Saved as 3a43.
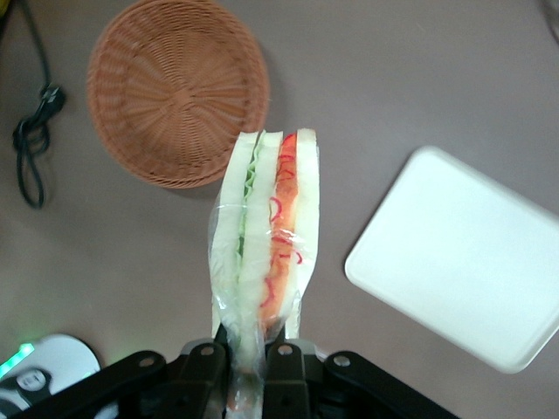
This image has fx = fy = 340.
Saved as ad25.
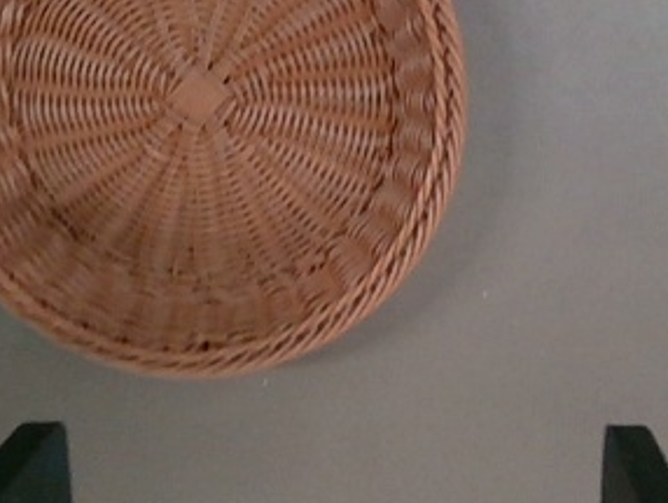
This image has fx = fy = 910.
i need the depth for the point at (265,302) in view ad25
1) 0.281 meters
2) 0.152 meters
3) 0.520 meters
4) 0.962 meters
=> 3)
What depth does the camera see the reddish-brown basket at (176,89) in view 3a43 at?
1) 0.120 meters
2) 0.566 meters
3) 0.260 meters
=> 2)
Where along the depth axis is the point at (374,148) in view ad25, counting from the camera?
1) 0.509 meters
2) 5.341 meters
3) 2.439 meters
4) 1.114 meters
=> 1)
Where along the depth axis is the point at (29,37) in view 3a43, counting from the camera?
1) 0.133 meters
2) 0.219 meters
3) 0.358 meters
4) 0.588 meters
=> 4)
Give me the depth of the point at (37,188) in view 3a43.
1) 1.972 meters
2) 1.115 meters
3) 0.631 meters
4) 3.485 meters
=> 3)
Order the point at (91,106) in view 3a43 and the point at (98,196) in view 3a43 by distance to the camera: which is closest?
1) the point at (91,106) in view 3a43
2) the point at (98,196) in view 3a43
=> 1)
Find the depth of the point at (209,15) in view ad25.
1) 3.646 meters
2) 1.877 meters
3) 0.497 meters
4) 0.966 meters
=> 3)
